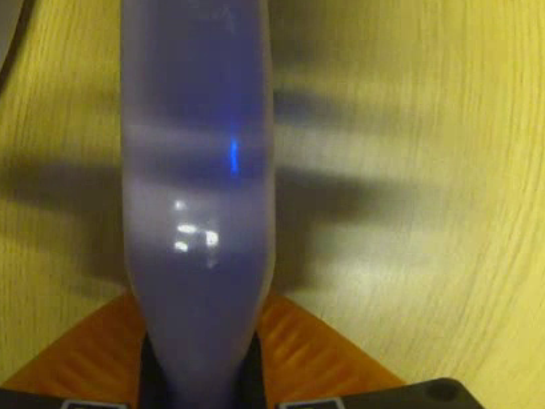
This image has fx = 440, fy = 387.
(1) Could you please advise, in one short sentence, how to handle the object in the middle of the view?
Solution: Grip it firmly but gently, as its smooth surface may be slippery.
(2) What's nearer the camera in this picture, the spot at (176, 3) or the spot at (260, 351)?
Solution: The spot at (176, 3).
(3) Would you say the spot at (195, 75) is behind the spot at (447, 84), depth-wise, from the camera's view?
Solution: No.
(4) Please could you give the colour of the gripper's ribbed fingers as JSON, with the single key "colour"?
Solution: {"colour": "orange"}
(5) Which is closer to the camera if you compare the spot at (403, 136) and the spot at (493, 357)?
Solution: The spot at (403, 136).
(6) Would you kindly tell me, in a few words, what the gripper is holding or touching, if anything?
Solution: A long, glossy purple object
